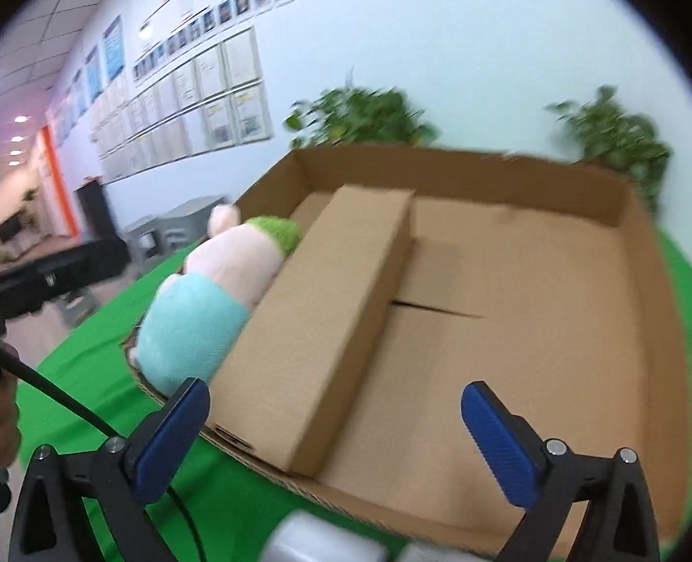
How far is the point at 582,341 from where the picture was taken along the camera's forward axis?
18.8cm

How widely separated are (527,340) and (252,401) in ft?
0.68

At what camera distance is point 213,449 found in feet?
0.64

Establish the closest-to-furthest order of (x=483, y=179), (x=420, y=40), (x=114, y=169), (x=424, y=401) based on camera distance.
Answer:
(x=424, y=401), (x=483, y=179), (x=420, y=40), (x=114, y=169)

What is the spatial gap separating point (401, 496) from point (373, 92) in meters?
1.21

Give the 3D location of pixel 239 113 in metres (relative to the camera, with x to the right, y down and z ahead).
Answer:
(-0.568, -0.921, 1.391)

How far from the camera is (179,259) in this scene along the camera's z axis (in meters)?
0.52

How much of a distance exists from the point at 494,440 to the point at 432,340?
0.16 m

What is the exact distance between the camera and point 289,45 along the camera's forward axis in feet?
3.49

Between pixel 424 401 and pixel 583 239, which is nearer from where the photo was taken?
pixel 424 401

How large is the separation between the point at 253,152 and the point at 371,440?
1.63 metres

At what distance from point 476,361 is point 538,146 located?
3.565 ft

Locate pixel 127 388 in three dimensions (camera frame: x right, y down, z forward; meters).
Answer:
(-0.239, 0.116, 0.251)

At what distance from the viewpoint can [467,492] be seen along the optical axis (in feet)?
0.47

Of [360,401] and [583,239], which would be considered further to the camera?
[583,239]

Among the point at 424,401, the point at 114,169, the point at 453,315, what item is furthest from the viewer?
the point at 114,169

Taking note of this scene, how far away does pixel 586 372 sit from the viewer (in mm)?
172

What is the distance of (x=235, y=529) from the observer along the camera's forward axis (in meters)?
0.14

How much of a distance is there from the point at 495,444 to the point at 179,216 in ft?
5.07

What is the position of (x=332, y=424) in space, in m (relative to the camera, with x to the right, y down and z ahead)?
(-0.008, 0.094, 0.183)

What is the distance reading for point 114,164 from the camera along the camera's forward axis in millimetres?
2196

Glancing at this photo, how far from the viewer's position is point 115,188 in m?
2.40
